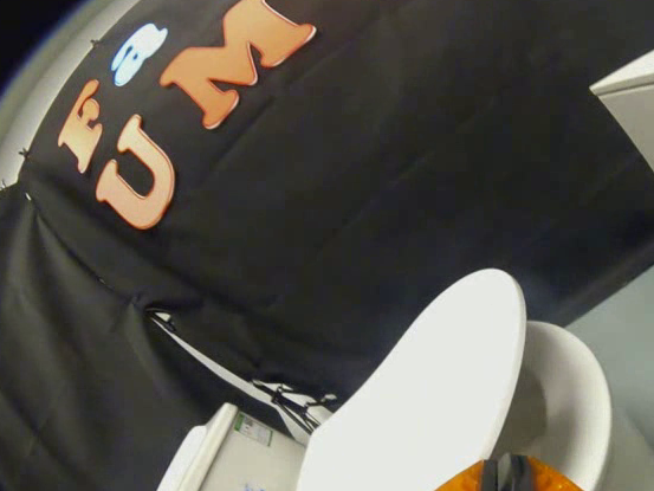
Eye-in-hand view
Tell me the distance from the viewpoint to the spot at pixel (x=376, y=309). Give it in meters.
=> Estimated at 1.188 meters.
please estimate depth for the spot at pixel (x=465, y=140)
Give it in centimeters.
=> Maybe 90.4 centimeters.
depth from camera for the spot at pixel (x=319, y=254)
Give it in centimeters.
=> I'd estimate 114.4 centimeters.
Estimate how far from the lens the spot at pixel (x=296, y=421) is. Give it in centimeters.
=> It's roughly 141.8 centimeters from the lens.
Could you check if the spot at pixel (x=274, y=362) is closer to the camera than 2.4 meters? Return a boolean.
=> true
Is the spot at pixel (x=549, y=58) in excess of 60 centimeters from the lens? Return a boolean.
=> true
